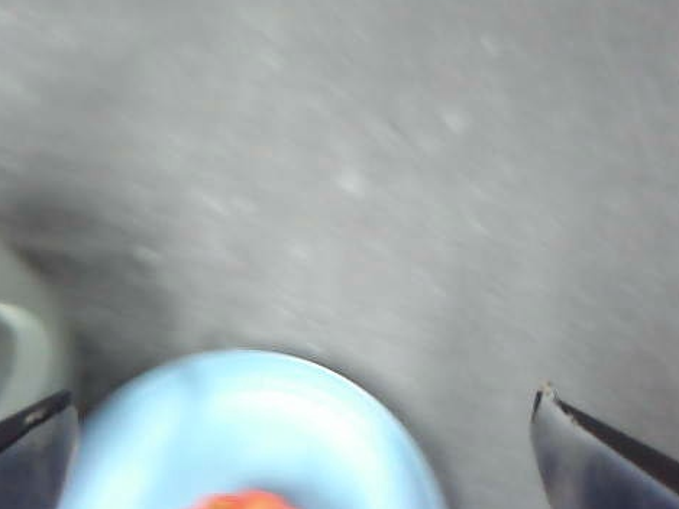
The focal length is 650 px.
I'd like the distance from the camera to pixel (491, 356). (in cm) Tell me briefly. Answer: 37.1 cm or so.
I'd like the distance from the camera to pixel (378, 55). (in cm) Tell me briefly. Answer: 51.7 cm or so.
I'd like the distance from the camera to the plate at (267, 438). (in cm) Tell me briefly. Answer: 34.6 cm or so.
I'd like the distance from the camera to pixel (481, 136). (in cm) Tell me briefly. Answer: 46.3 cm or so.
